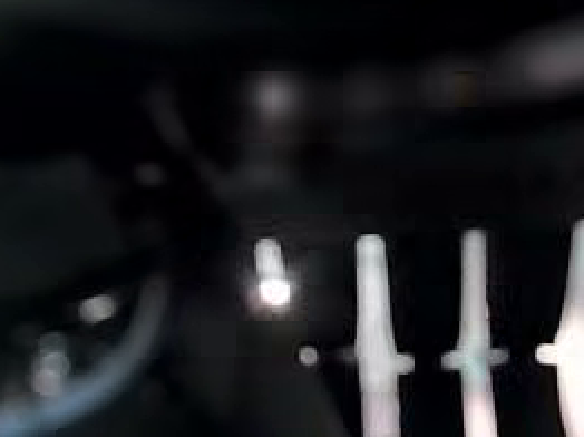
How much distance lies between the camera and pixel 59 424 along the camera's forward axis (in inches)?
2.50

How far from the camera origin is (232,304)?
68 mm

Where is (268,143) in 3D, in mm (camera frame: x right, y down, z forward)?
(-2, -6, 63)

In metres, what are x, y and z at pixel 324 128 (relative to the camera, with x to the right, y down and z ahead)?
(0.003, -0.008, 0.063)

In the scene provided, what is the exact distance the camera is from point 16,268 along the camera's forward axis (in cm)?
6.9

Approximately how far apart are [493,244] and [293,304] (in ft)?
0.118

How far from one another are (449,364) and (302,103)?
0.251ft

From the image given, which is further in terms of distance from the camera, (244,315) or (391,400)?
(391,400)

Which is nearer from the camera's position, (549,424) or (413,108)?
(413,108)

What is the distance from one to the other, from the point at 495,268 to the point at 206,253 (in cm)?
6.5

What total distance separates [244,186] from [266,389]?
0.020 metres

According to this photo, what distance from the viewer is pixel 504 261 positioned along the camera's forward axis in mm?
115

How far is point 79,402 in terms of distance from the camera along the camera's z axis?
0.208ft

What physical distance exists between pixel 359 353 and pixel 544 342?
3.6 centimetres

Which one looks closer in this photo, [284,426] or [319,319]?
[284,426]

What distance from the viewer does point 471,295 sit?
11.9cm

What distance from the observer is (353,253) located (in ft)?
0.380

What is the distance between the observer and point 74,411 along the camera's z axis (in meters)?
0.063

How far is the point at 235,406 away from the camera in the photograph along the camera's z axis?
66 millimetres

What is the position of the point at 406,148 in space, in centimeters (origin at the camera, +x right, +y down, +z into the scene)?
(1.1, -0.6, 6.4)
